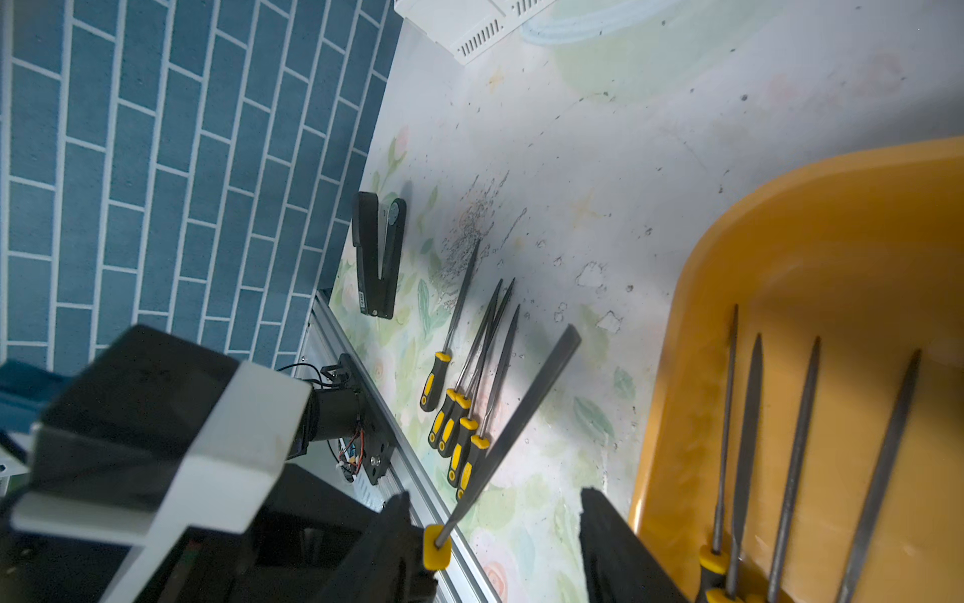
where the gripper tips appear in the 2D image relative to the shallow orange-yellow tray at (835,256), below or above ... below
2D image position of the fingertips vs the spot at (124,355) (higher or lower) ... lower
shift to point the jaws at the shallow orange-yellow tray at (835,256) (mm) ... 157 to the right, then 41 up
